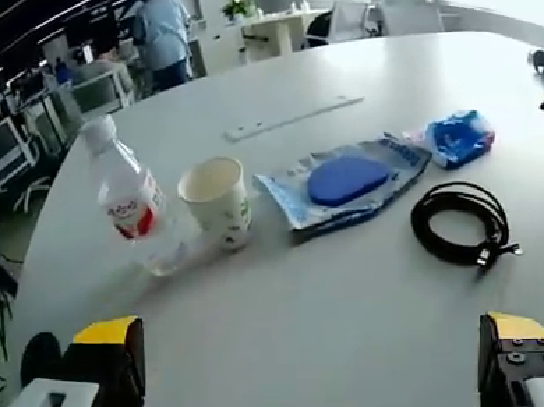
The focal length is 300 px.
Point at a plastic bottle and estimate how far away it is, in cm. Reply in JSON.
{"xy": [131, 201], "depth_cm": 22.9}
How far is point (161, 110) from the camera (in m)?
0.74
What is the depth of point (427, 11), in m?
1.38
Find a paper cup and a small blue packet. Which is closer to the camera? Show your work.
Paper cup: pixel (219, 177), depth ≈ 30.3 cm
Small blue packet: pixel (461, 138), depth ≈ 41.0 cm
Depths: 30.3 < 41.0
Answer: paper cup
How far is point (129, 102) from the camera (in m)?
2.10
